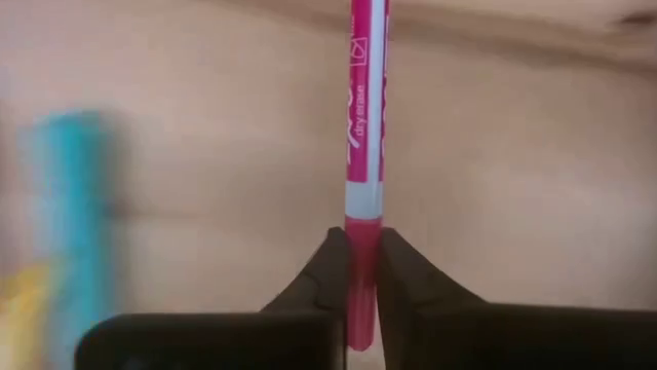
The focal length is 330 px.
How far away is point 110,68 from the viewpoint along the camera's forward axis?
121mm

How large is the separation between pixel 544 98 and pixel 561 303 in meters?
0.086

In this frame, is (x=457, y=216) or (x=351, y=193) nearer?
(x=351, y=193)

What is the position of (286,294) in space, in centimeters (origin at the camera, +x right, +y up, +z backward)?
(-0.7, -2.1, -6.4)

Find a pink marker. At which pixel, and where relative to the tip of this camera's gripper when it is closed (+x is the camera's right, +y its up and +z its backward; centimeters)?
[365, 122], offset (0.0, 3.5, 2.2)

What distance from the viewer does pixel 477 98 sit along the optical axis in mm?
120

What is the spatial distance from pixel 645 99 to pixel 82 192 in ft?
0.672

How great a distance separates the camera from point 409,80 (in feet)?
0.390

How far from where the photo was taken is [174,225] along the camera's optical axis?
0.136m

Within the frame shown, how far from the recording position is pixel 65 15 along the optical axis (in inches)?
4.61

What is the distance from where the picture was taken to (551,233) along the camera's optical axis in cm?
13.2

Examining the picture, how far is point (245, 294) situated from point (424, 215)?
0.082 metres

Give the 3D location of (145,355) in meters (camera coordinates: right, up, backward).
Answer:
(-0.019, -0.018, -0.035)

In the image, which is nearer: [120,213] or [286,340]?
[286,340]

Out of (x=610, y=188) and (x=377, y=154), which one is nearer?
(x=377, y=154)

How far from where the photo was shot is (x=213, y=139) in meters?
0.126

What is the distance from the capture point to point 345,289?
66mm

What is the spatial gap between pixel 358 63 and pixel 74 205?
0.113m
